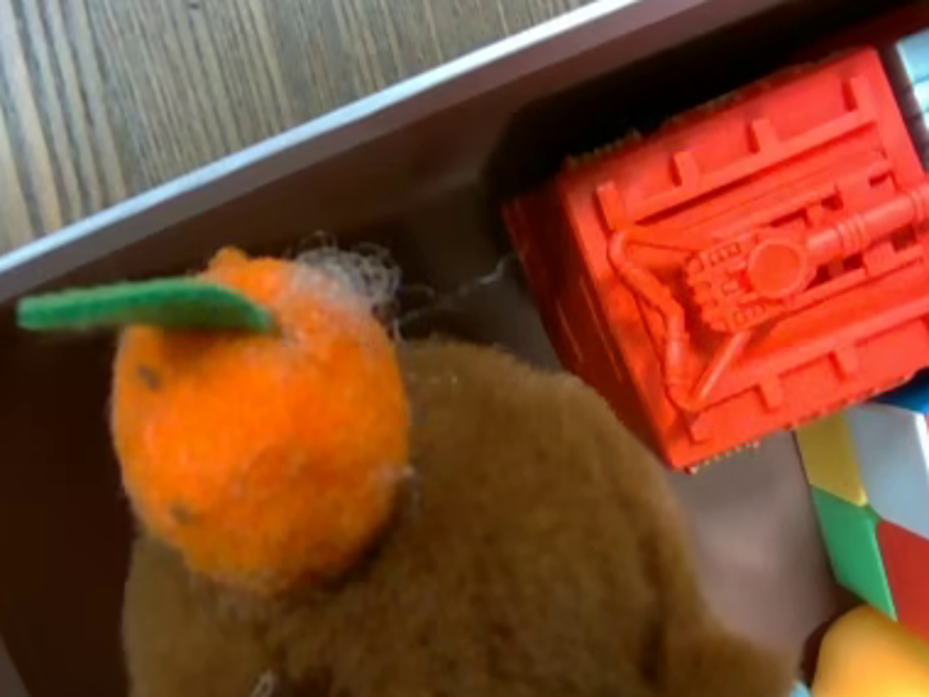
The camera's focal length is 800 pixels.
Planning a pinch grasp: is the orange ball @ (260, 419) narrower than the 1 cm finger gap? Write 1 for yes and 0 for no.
0
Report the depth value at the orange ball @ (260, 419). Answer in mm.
approximately 67 mm
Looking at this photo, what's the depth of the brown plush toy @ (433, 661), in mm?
approximately 72 mm
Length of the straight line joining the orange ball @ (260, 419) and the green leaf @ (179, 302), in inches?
approximately 0.5 in
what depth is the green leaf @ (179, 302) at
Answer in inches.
approximately 2.6 in
